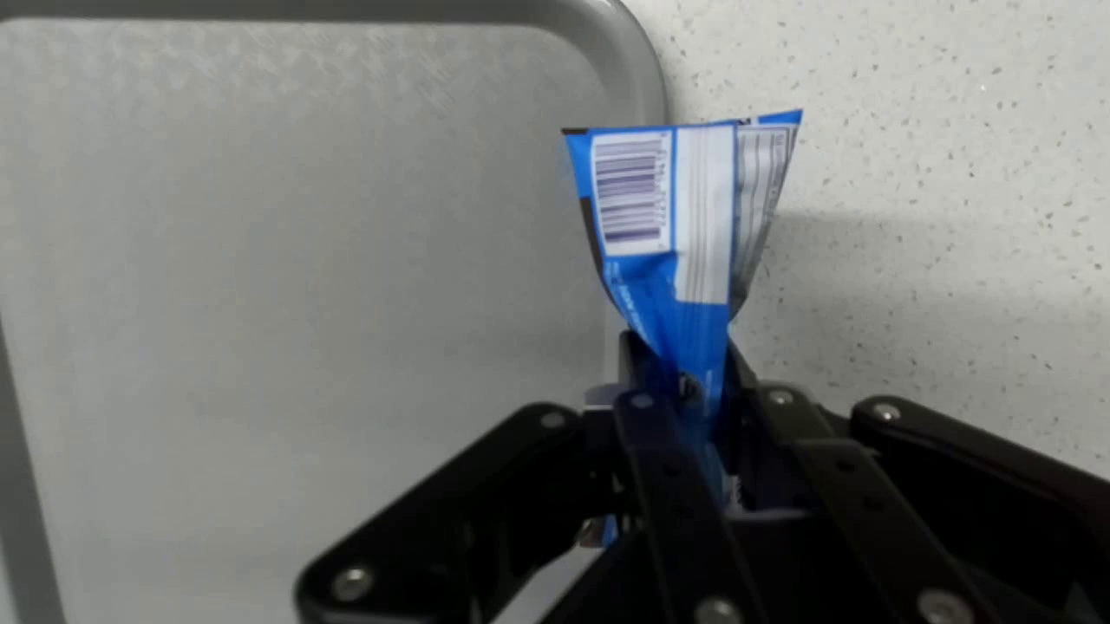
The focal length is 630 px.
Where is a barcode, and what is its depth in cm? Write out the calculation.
Pixel: (630, 154)
Endpoints: (631, 133), (631, 254)
Size in pixels = 254 - 133 = 121 px
Real size: about 2.7 cm
Distance from the camera = focal length * real size / size in pixels = 630 * 2.7 / 121 = 14.1 cm
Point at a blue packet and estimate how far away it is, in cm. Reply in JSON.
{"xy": [680, 183], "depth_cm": 13.8}
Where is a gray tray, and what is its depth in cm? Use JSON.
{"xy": [302, 291], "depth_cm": 27.3}
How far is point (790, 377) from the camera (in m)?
0.281
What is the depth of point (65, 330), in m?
0.279
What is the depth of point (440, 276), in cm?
27.0
